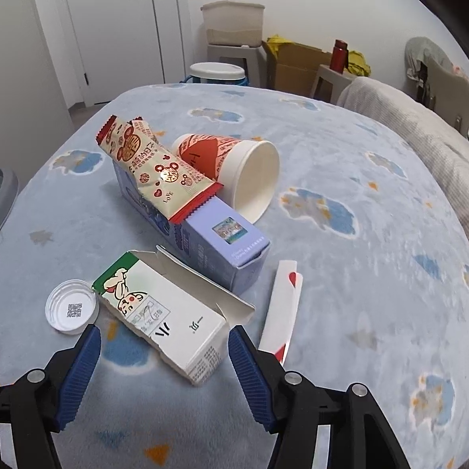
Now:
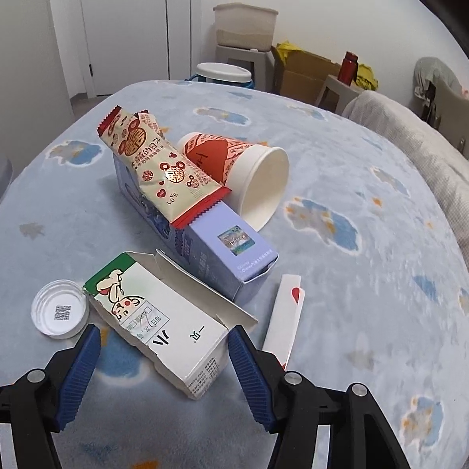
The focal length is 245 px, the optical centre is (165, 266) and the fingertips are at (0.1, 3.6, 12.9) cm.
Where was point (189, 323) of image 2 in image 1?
[189, 314]
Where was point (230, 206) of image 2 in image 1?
[223, 200]
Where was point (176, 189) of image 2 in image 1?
[171, 188]
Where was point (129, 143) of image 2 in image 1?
[126, 149]
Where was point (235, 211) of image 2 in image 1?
[228, 204]
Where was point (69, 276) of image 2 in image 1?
[79, 276]
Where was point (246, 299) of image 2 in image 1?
[244, 285]
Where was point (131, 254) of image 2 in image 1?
[134, 253]
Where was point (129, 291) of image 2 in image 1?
[133, 287]
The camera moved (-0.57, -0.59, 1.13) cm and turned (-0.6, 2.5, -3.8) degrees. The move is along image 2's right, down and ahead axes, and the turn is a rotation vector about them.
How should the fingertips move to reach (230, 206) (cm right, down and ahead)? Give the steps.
Match in image 1: (223, 200)
Lens distortion: small
With the camera's turn undone = (223, 200) rotated by (0.6, -2.5, 3.8) degrees = (216, 202)
Shift in x = 216 - 230 = -14 px
Pixels from centre = 216 - 165 = 51 px
Depth = (focal length · move right - pixels from centre · move ahead) / shift = (245 · (-0.57) - 51 · 1.13) / (-14) = (-139.65 - 57.63) / (-14) = -197.28 / (-14) = 14.1 cm
Right of the camera ≈ 3.9 cm
Down from the camera ≈ -3.6 cm
Offset = (right, down, depth) - fingertips = (3.9, -3.6, 14.1) - (0.1, 3.6, 12.9) = (3.8, -7.2, 1.2) cm
Is that point where the fingertips would close? no
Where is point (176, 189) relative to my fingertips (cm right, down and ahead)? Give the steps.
Match in image 1: (171, 188)
Lens distortion: small
With the camera's turn undone = (171, 188) rotated by (0.6, -2.5, 3.8) degrees = (166, 185)
Shift in x = 166 - 176 = -10 px
Pixels from centre = 166 - 165 = 1 px
Depth = (focal length · move right - pixels from centre · move ahead) / shift = (245 · (-0.57) - 1 · 1.13) / (-10) = (-139.65 - 1.13) / (-10) = -140.78 / (-10) = 14.1 cm
Right of the camera ≈ 0.6 cm
Down from the camera ≈ -4.6 cm
Offset = (right, down, depth) - fingertips = (0.6, -4.6, 14.1) - (0.1, 3.6, 12.9) = (0.5, -8.2, 1.2) cm
Is that point where the fingertips would close? no
